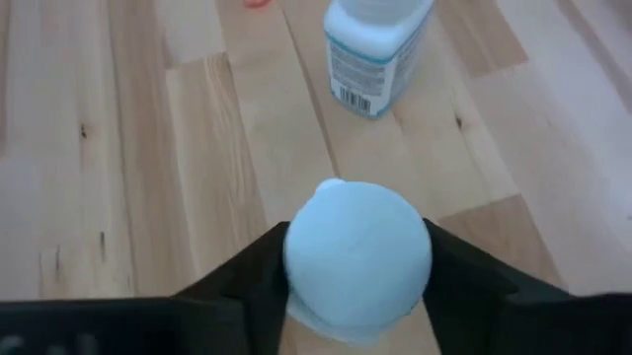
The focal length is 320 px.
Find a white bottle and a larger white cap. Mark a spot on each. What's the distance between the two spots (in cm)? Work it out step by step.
White bottle: pixel (373, 28), depth: about 13.2 cm
Larger white cap: pixel (358, 260), depth: about 8.4 cm
Gap across the image: about 8.5 cm
Depth gap = 13.2 - 8.4 = 4.8 cm
Distance = sqrt(gap across the image^2 + depth gap^2) = sqrt(8.5^2 + 4.8^2) = 9.8 cm
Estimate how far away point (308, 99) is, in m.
0.199
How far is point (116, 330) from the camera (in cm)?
3.6
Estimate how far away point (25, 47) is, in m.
0.233
